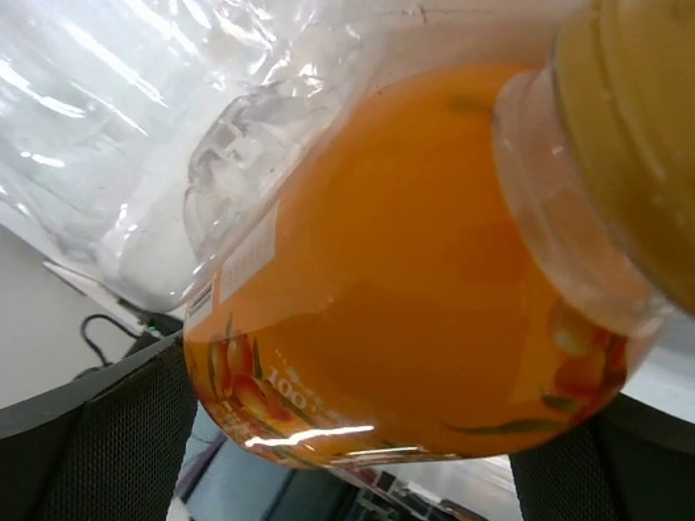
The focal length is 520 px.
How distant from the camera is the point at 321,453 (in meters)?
0.09

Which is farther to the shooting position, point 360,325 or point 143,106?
point 143,106

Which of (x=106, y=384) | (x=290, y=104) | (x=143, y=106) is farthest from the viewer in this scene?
(x=143, y=106)

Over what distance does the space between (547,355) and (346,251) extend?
31 millimetres

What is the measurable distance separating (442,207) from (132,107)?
0.494 feet

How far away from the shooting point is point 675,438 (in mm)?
69

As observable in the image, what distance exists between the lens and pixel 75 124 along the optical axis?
0.22 meters

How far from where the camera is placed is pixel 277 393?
89 millimetres

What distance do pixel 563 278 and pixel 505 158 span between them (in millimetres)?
17

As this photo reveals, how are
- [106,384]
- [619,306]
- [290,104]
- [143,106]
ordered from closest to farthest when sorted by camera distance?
[619,306], [106,384], [290,104], [143,106]

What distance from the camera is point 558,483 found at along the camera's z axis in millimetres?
95

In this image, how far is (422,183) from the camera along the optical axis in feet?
0.23

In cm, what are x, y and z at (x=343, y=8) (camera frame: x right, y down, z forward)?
(-0.1, -4.7, 9.8)

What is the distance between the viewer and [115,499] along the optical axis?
0.317ft

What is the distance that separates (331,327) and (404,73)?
56mm

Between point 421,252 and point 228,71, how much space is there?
9.1 centimetres

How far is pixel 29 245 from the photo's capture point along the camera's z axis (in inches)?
32.07

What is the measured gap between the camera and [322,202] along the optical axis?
0.259 feet

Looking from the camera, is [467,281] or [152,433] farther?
[152,433]

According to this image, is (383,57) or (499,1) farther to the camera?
(383,57)

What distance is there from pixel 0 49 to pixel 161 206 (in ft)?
0.28

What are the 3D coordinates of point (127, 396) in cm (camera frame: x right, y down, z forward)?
(-4.3, 2.7, 10.2)

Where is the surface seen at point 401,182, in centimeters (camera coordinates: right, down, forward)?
(0.7, -1.1, 7.1)
